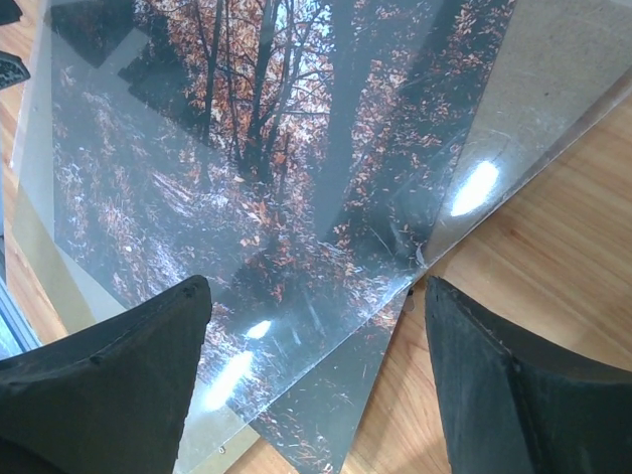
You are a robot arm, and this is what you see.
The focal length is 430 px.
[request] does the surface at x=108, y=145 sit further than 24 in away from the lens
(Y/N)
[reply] N
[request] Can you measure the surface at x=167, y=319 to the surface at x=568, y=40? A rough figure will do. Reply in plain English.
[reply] I get 5 in.
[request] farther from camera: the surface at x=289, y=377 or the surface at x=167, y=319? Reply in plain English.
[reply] The surface at x=289, y=377 is deeper.
